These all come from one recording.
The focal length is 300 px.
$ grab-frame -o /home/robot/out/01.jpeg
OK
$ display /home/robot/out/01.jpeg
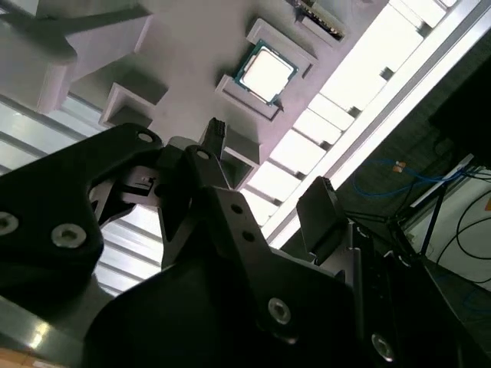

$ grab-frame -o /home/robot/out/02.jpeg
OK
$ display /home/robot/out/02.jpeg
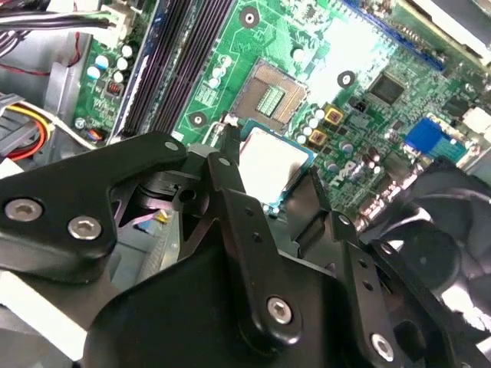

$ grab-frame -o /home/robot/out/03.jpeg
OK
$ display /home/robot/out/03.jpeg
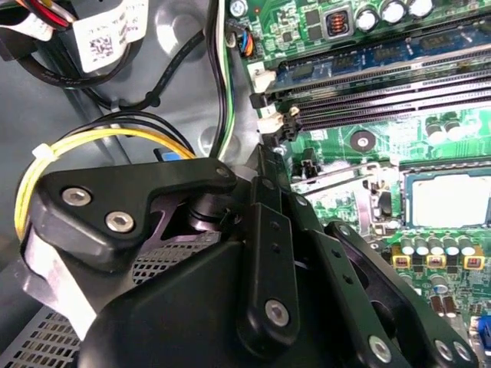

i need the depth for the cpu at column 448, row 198 148 millimeters.
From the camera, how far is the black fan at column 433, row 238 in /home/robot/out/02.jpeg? 162 millimeters.
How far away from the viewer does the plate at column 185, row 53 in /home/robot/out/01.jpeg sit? 241 millimeters.
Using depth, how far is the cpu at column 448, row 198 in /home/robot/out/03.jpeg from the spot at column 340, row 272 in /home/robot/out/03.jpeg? 97 millimeters.
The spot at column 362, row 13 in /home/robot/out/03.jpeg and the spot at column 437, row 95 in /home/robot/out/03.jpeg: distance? 46 millimeters.
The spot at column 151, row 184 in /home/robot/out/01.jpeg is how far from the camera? 105 millimeters.
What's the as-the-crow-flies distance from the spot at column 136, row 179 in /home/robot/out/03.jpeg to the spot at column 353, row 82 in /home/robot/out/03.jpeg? 102 millimeters.
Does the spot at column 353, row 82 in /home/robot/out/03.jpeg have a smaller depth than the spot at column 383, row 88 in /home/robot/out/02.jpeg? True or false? True.
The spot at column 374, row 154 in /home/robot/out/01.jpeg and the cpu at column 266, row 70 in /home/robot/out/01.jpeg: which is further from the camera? The spot at column 374, row 154 in /home/robot/out/01.jpeg.
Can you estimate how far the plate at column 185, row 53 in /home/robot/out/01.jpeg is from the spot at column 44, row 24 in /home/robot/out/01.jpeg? 131 millimeters.
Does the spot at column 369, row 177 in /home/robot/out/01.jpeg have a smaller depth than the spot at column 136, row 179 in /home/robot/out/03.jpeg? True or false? False.
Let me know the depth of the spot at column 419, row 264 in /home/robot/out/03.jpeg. 185 millimeters.
